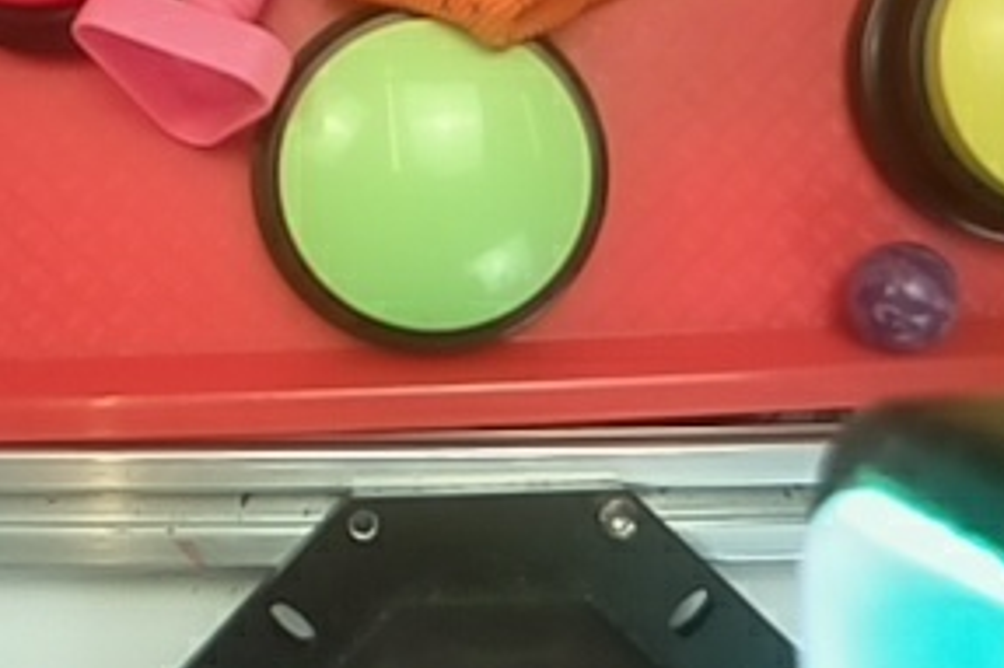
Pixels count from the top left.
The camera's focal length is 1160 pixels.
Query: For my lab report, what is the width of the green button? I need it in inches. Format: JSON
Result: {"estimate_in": 2.8}
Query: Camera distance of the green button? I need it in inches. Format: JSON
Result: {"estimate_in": 10.1}
